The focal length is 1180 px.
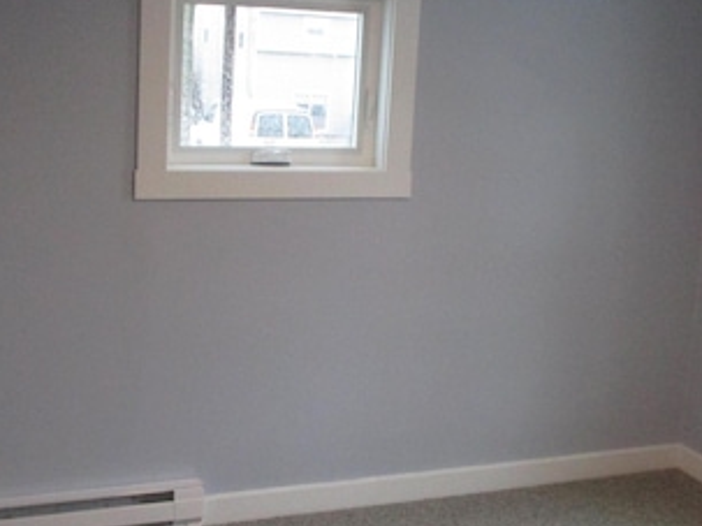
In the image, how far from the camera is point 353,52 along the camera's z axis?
12.8ft

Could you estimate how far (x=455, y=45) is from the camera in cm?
388

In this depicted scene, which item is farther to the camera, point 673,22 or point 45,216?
point 673,22

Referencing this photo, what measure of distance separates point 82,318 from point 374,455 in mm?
1111

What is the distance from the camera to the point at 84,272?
3.59m

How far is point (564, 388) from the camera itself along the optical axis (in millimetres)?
4284

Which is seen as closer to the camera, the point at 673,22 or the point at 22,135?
the point at 22,135

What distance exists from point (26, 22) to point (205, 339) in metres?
1.10

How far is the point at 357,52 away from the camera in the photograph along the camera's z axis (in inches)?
153

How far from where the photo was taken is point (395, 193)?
3.89 meters

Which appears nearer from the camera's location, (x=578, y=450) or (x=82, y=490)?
(x=82, y=490)

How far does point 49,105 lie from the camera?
3.46 m

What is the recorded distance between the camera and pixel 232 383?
12.6 feet

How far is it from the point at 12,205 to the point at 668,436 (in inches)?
101

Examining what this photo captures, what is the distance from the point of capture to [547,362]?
13.9 feet

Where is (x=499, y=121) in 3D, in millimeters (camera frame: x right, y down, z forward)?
(501, -476, 3986)

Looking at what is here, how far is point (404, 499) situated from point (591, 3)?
1.82m

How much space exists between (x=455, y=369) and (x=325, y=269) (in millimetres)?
612

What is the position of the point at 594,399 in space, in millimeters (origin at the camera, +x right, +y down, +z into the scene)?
(898, 505, 4335)

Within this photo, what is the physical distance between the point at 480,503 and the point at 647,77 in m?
1.61

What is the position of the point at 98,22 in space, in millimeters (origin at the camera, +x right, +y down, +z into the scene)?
(-731, -698, 3464)
